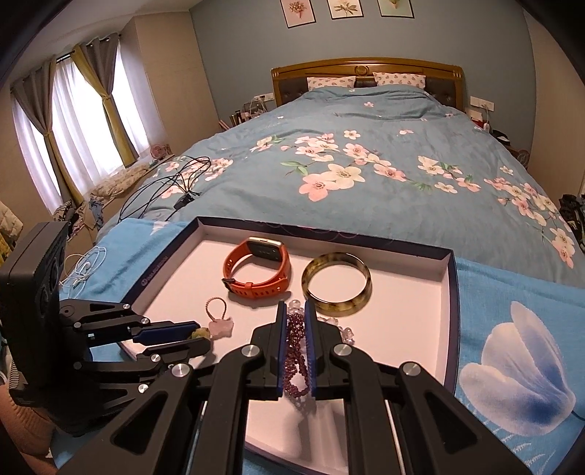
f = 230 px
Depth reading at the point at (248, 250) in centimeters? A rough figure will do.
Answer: 24
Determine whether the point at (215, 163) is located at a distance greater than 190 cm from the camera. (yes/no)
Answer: No
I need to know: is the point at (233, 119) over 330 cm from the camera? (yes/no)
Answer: No
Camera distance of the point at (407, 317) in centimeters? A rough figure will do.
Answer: 16
